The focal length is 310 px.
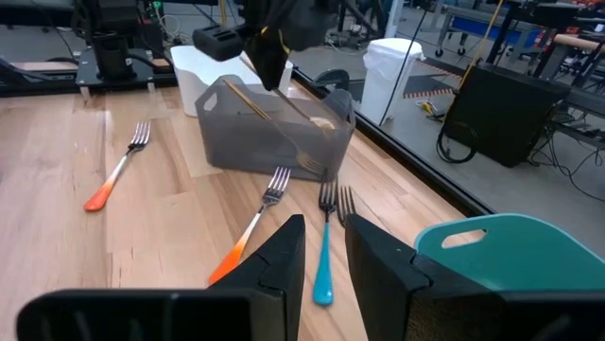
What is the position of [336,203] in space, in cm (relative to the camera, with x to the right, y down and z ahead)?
(4.3, 3.7, 37.0)

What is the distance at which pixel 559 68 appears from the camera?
6.962ft

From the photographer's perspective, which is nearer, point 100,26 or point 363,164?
point 363,164

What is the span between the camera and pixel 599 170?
220.4 cm

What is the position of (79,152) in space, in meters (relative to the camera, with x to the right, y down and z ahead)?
(-0.290, -0.027, 0.399)

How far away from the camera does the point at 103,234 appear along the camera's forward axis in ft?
0.971

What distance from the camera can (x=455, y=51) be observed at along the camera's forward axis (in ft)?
13.748

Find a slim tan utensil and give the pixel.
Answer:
[285,99]

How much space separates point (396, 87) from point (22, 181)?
2.081 meters

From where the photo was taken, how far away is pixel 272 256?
72mm

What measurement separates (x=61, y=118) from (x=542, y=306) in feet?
1.925

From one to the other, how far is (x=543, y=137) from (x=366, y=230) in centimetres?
268.5

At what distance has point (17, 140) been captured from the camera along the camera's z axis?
15.92 inches

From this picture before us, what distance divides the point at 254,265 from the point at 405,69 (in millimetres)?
2213

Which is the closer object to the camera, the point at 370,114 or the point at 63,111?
the point at 63,111

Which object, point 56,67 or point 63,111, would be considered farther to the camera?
point 56,67

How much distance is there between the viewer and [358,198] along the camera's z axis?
386 mm

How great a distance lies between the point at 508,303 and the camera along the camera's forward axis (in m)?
0.038
